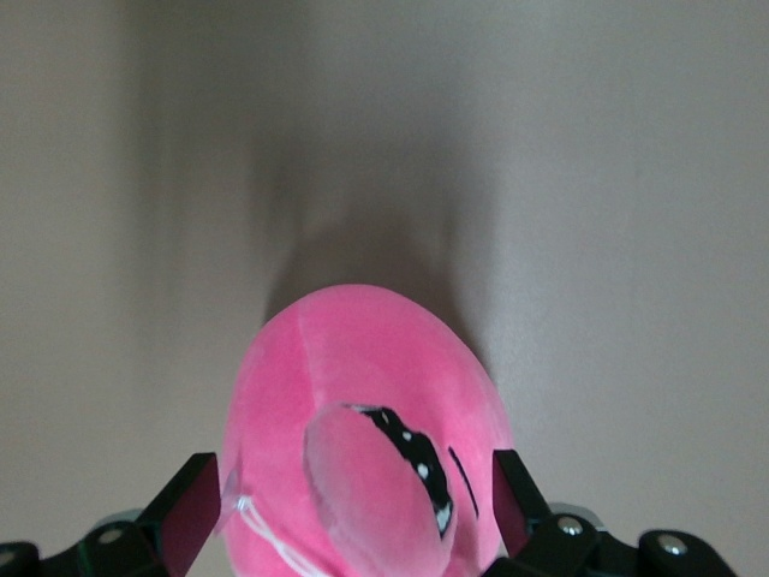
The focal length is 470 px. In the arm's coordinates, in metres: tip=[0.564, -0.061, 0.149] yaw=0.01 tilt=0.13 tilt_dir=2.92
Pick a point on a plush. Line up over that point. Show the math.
Plush: at (359, 398)
Where the gripper would land: (356, 459)
Gap right in the image ≈ -0.003 m
Gap up in the image ≈ 0.015 m
Image right, in the arm's axes = (cos(yaw), sin(yaw)) = (cos(0.01), sin(0.01)) = (1.000, 0.010)
Image up, in the arm's axes = (-sin(yaw), cos(yaw)) = (-0.010, 1.000)
Move = gap right × image right + gap up × image up = -0.003 × (1.000, 0.010) + 0.015 × (-0.010, 1.000) = (-0.003, 0.015) m
Goal = tip + move = (0.564, -0.061) + (-0.003, 0.015) = (0.561, -0.046) m
Distance to move = √((-0.003)² + 0.015²) = 0.015 m
Lined up already (within 0.02 m)? 0.015 < 0.02, so yes
